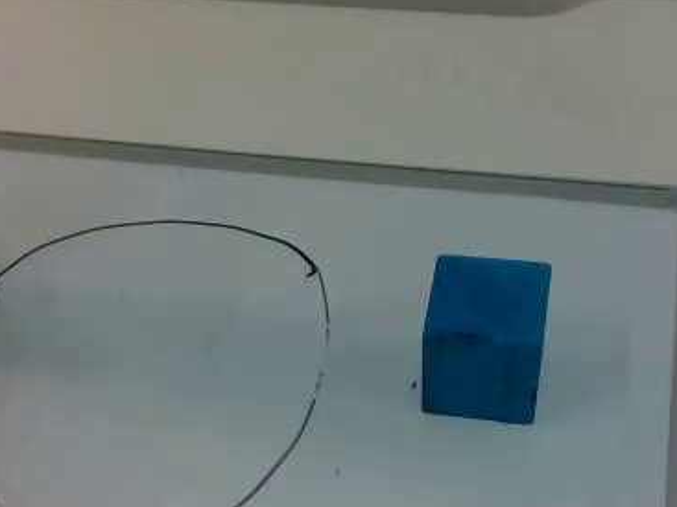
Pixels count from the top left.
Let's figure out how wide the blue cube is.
46 millimetres
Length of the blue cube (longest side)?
67 millimetres
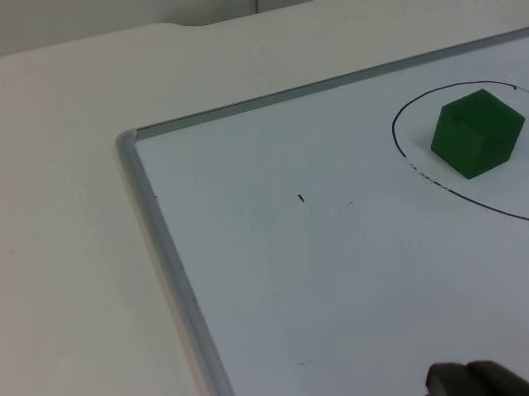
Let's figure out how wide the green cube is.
77 millimetres
